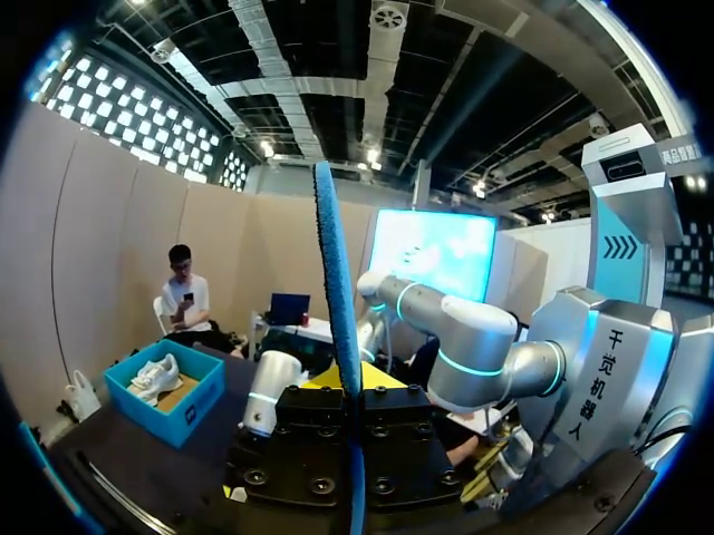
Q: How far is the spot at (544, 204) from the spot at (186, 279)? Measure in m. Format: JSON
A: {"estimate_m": 8.16}
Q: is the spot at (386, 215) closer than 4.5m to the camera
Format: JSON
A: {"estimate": true}
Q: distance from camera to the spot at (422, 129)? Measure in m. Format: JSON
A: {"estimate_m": 4.50}
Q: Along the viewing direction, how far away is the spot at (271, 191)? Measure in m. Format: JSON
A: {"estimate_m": 6.73}
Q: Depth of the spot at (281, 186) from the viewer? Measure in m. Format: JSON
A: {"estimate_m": 6.71}
